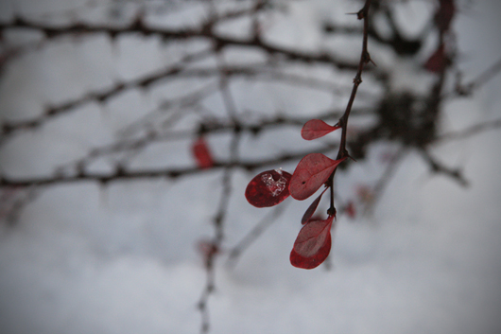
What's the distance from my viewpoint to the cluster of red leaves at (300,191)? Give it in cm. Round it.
Approximately 11 cm.
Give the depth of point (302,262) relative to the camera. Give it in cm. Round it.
Approximately 11 cm.
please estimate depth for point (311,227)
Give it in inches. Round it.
Approximately 4 in.
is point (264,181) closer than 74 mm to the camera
Nope.
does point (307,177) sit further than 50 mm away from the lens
Yep.
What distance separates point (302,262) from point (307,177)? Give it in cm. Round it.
Approximately 3 cm.
